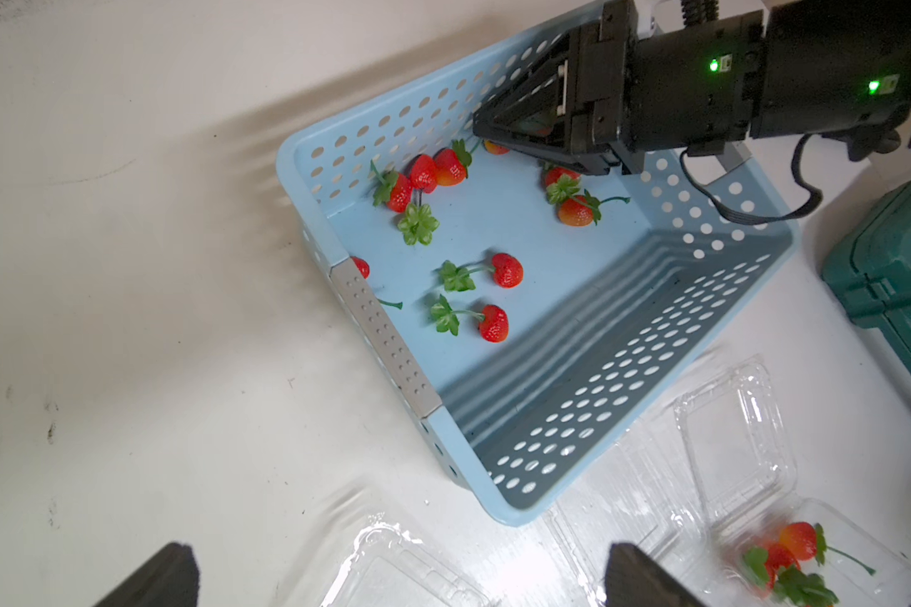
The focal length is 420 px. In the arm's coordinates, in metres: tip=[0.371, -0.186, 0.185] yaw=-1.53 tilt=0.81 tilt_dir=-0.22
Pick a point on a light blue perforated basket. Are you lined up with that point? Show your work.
Light blue perforated basket: at (608, 409)
Spot straight below the gripper: (329, 505)
Gap right in the picture ≈ 0.146 m
Gap up in the picture ≈ 0.048 m
Picture right, in the arm's axes = (cos(yaw), sin(yaw)) = (cos(-1.53), sin(-1.53)) = (0.041, -0.999)
Picture up, in the arm's axes = (-sin(yaw), cos(yaw)) = (0.999, 0.041)
Move = gap right · picture right + gap up · picture up = 0.146 · (0.041, -0.999) + 0.048 · (0.999, 0.041) = (0.054, -0.144) m
New position = tip + move = (0.371, -0.186) + (0.054, -0.144) = (0.425, -0.330) m
Length of the move = √(0.054² + (-0.144)²) = 0.154 m
Lined up (within 0.02 m)? 0.154 ≥ 0.02, so no
